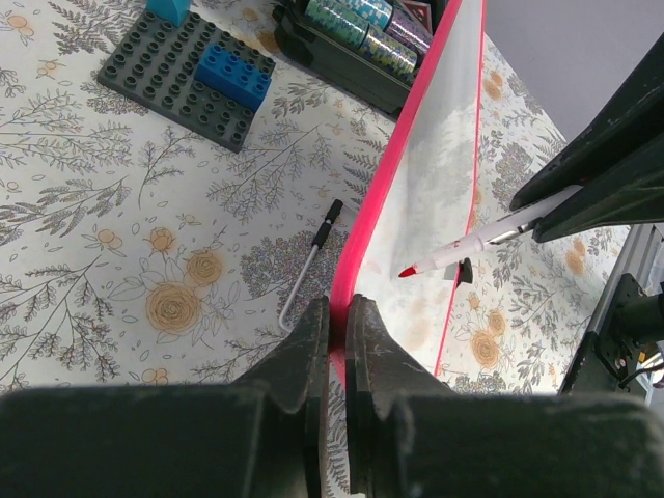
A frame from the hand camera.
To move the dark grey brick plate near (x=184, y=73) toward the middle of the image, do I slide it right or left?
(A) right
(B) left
A
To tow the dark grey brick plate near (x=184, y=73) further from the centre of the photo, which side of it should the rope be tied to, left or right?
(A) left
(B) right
A
